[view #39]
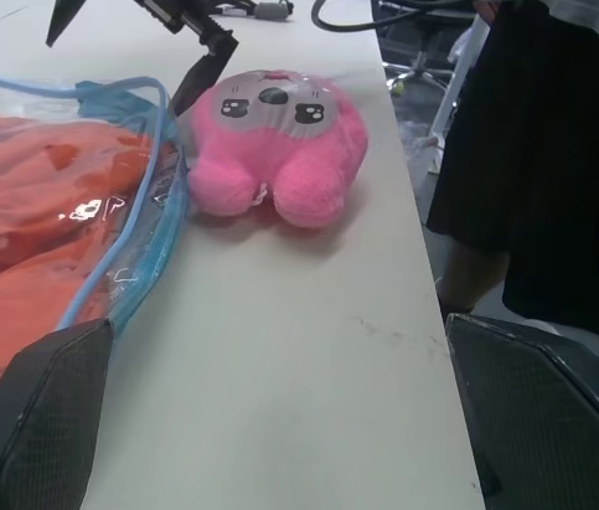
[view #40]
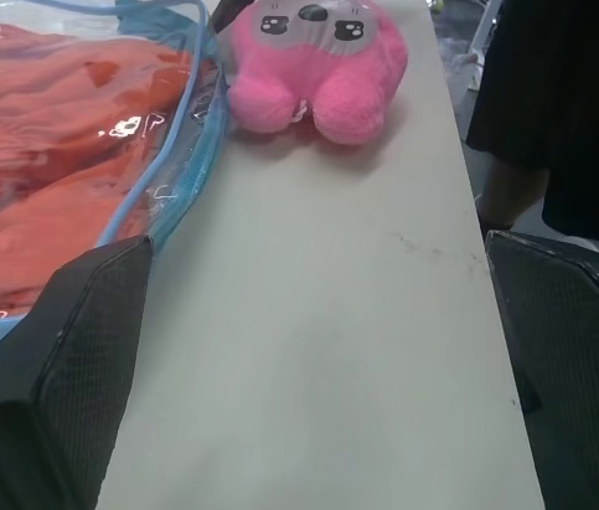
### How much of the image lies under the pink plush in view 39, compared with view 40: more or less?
Less

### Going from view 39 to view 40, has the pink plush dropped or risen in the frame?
Risen

